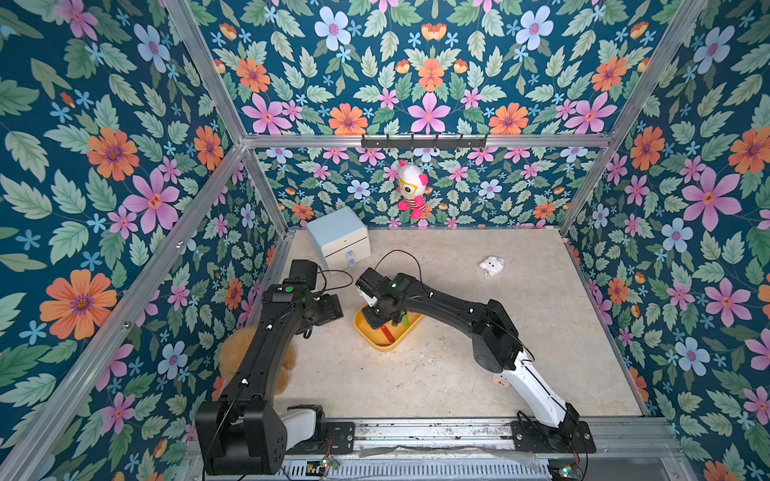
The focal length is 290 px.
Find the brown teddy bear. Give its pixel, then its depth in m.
(235, 345), 0.701 m
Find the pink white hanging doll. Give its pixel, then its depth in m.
(412, 181), 0.981 m
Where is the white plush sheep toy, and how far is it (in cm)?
(493, 266), 106.3 cm
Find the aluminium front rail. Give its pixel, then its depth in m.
(386, 450), 0.731 m
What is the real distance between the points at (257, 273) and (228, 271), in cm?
17.2
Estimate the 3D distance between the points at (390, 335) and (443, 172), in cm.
60.4
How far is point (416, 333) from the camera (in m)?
0.939
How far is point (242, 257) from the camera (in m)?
1.008
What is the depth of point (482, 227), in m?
1.267
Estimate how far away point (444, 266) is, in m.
1.109
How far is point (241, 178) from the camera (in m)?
0.994
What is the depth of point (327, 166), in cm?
104.1
